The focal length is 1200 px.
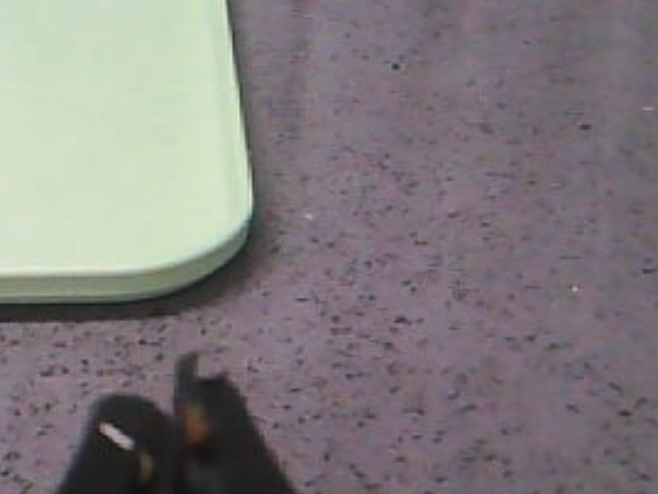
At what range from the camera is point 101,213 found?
315 mm

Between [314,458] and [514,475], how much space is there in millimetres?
38

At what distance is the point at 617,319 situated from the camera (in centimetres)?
29.0

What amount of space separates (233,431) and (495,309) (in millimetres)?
192

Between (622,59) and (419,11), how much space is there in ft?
0.259

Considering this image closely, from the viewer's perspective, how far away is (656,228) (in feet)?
1.069

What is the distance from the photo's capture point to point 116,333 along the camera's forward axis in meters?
0.274

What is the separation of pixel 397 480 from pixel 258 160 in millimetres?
137

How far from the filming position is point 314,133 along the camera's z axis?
1.205ft

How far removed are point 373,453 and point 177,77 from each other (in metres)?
0.189

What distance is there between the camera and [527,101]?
0.394m

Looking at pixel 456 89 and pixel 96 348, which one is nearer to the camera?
pixel 96 348

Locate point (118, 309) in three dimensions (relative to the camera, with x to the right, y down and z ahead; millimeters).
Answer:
(-49, 15, 282)

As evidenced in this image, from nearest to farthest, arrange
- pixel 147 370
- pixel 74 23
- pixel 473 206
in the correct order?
pixel 147 370 < pixel 473 206 < pixel 74 23

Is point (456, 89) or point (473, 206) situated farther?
point (456, 89)

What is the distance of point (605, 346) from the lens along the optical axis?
0.921 feet

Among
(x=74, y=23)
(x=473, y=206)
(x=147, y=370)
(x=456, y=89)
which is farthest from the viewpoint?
(x=74, y=23)

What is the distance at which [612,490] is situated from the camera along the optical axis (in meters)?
0.241

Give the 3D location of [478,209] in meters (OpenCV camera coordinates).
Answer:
(0.039, -0.010, 0.331)

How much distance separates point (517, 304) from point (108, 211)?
0.106 m

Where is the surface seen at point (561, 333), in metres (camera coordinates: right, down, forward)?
(0.051, 0.019, 0.284)

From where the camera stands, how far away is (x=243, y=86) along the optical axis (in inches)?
15.64

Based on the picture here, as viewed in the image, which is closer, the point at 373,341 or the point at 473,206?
the point at 373,341
